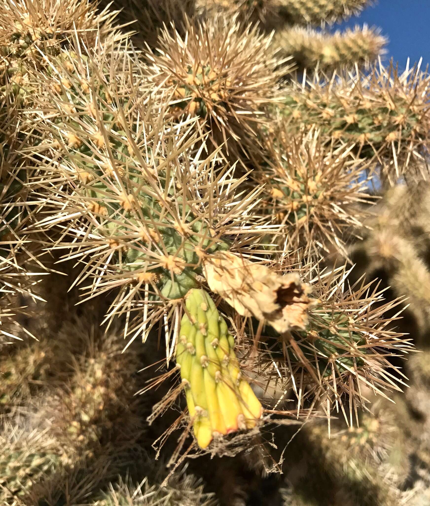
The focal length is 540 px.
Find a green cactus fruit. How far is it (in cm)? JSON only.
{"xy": [212, 372], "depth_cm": 13.1}
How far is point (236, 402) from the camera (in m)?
0.13
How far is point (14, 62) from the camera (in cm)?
19.3
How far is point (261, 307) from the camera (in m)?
0.12
